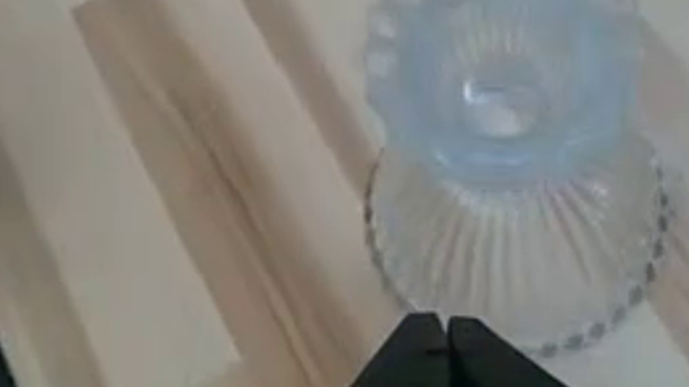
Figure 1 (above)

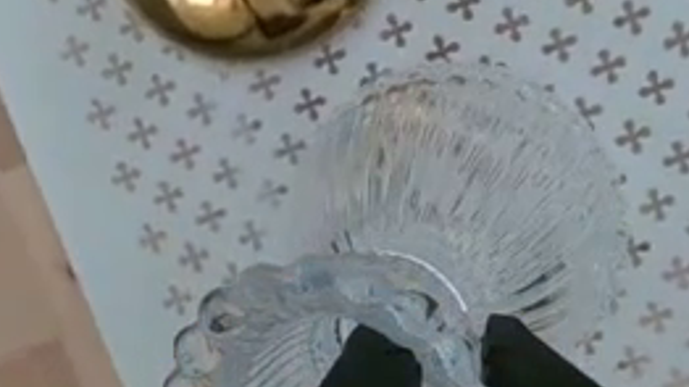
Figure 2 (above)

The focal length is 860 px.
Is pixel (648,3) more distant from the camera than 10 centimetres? yes
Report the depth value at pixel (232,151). Pixel (232,151) sits about 19.9 centimetres away.
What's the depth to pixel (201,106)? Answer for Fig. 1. I'd say 21.8 centimetres.
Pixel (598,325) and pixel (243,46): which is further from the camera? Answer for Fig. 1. It would be pixel (243,46).
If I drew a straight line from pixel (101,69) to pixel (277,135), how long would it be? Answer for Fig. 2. About 4.5 centimetres, straight-line.
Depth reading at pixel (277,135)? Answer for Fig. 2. Somewhere near 19.6 centimetres.
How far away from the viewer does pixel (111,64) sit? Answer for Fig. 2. That's 20.1 centimetres.
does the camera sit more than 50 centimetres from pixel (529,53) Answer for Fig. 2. no
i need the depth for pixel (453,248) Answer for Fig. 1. Pixel (453,248) sits about 19.1 centimetres away.
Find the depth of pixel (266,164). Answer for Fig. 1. Roughly 21.0 centimetres from the viewpoint.
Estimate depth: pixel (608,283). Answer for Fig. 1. The camera is 18.2 centimetres from pixel (608,283).
